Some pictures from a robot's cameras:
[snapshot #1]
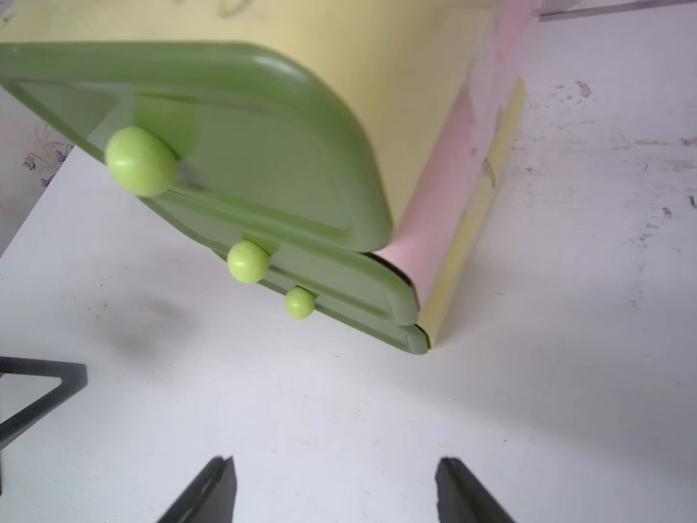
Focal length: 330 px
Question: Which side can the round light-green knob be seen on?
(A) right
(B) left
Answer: (B)

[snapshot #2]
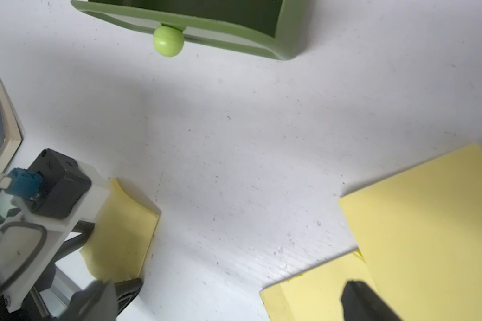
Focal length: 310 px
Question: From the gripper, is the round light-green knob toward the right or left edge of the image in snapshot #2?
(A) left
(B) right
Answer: (A)

